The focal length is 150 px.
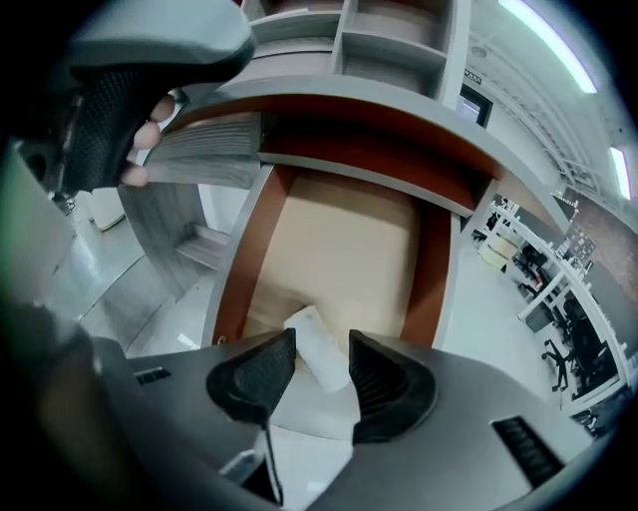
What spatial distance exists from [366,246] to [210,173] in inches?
7.96

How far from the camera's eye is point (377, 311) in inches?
6.13

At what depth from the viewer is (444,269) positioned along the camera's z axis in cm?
11.1

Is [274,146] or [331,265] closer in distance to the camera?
[274,146]

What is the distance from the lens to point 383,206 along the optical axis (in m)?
0.18

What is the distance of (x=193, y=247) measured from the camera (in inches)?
21.90

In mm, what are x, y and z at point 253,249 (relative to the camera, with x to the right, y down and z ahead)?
(-66, -6, 140)

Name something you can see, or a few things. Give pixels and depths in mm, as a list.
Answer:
- open drawer [344, 241]: 169 mm

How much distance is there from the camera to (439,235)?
129 millimetres

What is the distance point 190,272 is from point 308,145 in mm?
851

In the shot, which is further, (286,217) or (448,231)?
(286,217)

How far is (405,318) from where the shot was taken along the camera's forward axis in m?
0.15

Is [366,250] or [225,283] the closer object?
[225,283]

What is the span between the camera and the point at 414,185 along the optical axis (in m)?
0.10

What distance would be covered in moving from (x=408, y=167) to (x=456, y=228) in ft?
0.23

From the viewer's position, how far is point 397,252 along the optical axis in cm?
16.6

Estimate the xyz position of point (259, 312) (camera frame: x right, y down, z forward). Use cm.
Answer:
(-7.1, 6.6, 16.0)

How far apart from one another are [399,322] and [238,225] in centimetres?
19.2
